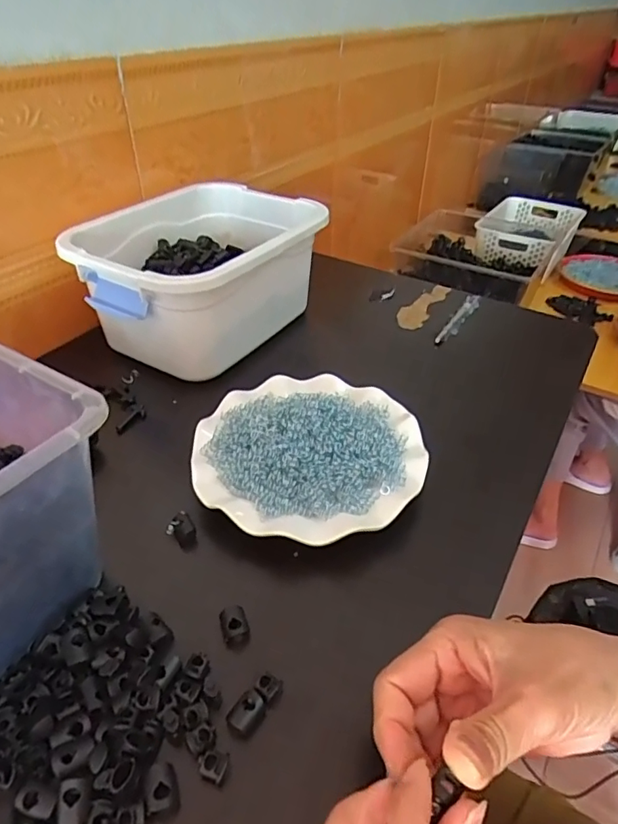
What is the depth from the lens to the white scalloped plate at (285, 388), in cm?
43.6
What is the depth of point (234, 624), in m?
0.322
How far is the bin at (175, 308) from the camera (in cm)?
57.1
